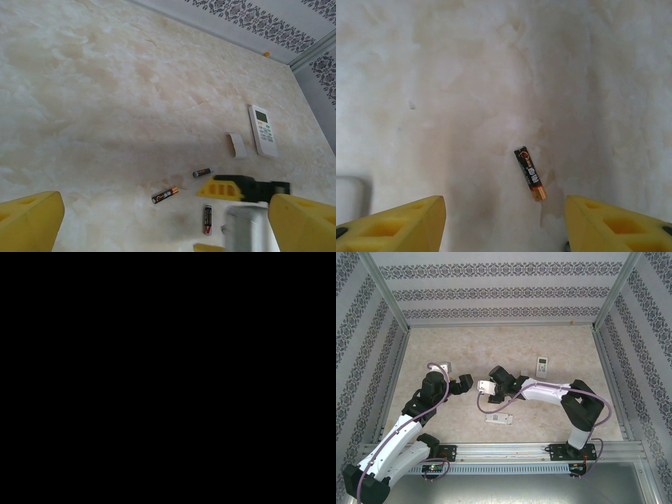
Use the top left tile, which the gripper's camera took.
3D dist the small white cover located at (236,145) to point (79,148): 302 millimeters.
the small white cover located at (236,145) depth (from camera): 426 millimeters.
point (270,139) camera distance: 475 millimeters.
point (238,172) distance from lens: 402 millimeters.
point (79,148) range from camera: 282 millimeters.
